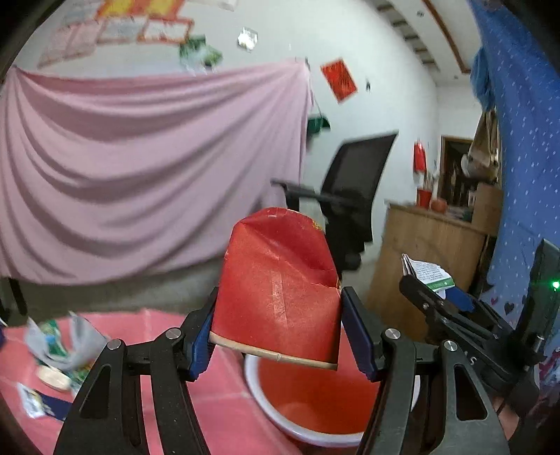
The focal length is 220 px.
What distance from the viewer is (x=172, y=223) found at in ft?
2.99

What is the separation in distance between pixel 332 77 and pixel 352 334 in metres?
1.71

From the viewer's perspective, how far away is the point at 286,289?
0.10m

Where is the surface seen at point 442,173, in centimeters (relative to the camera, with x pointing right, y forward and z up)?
(269.7, 272.3, 104.6)

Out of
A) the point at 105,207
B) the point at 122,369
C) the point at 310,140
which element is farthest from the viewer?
the point at 310,140

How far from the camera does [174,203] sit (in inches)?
35.56

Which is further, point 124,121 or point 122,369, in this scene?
point 124,121

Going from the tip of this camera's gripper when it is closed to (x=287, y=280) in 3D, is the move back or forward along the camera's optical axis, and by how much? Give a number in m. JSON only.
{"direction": "back", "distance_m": 0.024}

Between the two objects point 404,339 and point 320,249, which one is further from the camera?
point 320,249

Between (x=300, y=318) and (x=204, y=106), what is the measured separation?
1.07 m

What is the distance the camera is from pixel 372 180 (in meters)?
0.68

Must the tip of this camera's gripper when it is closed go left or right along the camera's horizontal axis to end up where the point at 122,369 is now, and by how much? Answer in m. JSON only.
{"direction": "left", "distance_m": 0.056}

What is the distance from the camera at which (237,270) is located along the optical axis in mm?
104

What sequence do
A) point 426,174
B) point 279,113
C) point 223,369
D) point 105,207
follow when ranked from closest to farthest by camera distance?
point 223,369, point 105,207, point 279,113, point 426,174

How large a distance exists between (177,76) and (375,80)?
5.643ft

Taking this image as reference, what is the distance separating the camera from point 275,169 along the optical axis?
113.8 cm

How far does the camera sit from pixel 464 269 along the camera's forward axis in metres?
0.49

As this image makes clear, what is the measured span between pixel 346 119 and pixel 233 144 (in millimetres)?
944

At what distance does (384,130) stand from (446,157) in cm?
211.3

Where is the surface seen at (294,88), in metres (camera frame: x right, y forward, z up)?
(0.079, 1.056, 0.882)

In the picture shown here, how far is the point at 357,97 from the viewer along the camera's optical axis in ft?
4.66

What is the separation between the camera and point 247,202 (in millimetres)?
1105

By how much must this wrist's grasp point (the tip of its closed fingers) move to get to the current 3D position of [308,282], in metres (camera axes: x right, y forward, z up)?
(0.014, -0.022, 0.011)

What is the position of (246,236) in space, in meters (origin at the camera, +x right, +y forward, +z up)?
(-0.019, 0.116, 0.000)

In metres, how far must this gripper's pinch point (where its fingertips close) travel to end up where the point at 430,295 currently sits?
0.12

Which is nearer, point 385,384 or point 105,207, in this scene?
point 385,384

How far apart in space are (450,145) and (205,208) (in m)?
3.93
